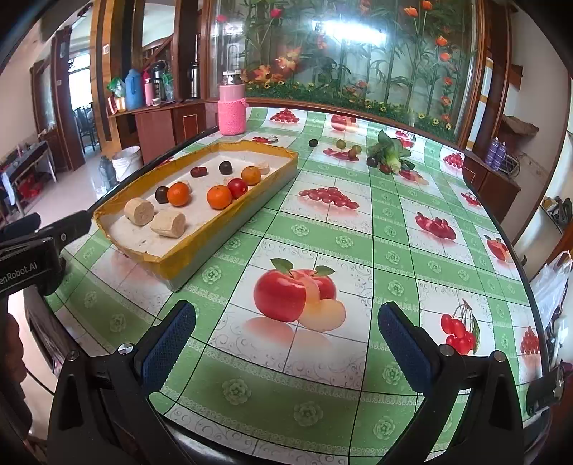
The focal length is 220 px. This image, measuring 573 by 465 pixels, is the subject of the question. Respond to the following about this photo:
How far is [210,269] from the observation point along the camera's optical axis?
22.0 centimetres

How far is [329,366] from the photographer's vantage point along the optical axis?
0.516 ft

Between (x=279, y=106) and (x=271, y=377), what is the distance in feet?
4.500

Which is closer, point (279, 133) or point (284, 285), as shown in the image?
point (284, 285)

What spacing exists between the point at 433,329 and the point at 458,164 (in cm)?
62.3

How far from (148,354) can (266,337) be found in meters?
0.127

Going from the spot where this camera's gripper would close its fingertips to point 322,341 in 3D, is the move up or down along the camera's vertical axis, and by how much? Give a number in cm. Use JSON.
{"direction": "down", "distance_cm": 5.3}

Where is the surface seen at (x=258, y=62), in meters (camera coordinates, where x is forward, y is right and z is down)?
(1.069, -0.168, -1.131)

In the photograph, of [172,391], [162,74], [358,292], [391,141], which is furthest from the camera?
[162,74]

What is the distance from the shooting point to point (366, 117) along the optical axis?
1.096 meters

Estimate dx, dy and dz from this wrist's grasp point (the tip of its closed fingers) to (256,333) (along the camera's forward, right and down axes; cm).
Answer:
(4.7, -2.6, 4.5)

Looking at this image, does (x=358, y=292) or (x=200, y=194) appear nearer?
(x=358, y=292)

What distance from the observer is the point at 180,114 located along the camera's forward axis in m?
1.233

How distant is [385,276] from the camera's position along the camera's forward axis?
0.231m

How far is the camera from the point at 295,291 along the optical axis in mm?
210

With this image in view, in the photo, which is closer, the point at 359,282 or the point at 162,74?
the point at 359,282

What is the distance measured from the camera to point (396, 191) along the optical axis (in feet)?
1.259

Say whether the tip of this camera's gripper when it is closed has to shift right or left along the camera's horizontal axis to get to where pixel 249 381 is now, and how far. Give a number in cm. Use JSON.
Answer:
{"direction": "left", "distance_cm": 2.8}

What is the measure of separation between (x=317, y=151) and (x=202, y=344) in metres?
0.465

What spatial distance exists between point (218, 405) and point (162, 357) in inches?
3.92

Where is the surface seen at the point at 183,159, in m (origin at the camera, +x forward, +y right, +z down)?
(0.349, -0.183, -0.143)

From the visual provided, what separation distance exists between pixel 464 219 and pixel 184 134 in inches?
64.99

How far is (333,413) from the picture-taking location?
4.99 inches

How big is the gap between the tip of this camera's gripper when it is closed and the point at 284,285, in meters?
0.085

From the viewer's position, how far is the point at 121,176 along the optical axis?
58.83 inches

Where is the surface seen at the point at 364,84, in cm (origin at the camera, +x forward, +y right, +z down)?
(104.9, 49.2, -95.6)

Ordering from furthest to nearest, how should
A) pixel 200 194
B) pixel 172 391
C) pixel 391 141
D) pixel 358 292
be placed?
pixel 391 141, pixel 200 194, pixel 358 292, pixel 172 391
